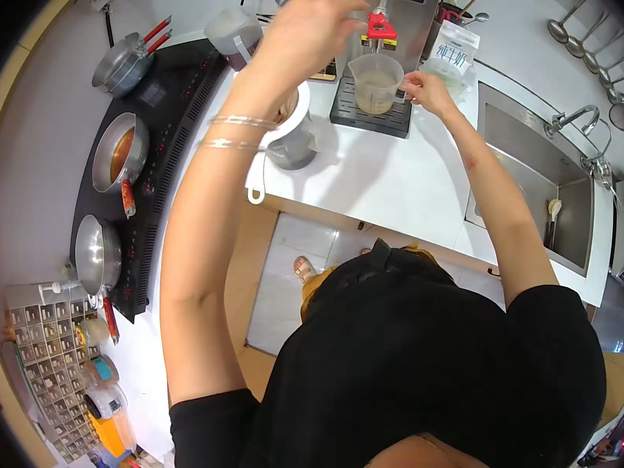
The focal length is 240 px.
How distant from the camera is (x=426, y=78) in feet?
1.04

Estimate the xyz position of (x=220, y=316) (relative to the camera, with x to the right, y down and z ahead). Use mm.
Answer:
(-94, 83, 219)

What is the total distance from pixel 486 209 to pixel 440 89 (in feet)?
0.70

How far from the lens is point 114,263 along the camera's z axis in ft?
1.50

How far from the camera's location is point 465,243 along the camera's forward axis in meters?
0.47

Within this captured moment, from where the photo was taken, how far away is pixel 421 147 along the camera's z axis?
491mm

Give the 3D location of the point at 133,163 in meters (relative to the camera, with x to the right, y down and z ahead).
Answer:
(-0.454, -0.180, 0.461)

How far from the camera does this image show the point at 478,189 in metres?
0.30

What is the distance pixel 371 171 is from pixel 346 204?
0.09m

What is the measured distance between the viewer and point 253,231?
123.7 cm

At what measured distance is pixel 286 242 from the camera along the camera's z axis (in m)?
1.33

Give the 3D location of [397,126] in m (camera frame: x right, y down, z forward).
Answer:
(0.187, -0.241, 0.472)

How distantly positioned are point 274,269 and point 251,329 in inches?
15.64

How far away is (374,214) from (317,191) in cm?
13.4

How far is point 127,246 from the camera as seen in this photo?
49.5 centimetres

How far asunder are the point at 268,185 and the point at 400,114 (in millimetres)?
344

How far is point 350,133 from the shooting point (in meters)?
0.52
